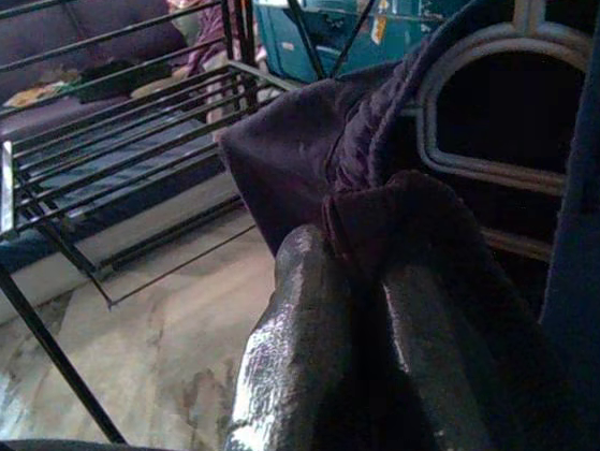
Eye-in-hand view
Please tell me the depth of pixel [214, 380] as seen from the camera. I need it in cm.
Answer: 93.3 centimetres
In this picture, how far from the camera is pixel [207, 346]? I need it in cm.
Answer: 100.2 centimetres
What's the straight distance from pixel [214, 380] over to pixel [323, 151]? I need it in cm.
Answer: 85.6 centimetres
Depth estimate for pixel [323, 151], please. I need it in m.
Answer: 0.182 metres
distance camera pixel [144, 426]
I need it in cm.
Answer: 88.2 centimetres
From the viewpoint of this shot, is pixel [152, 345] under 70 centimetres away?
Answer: nope
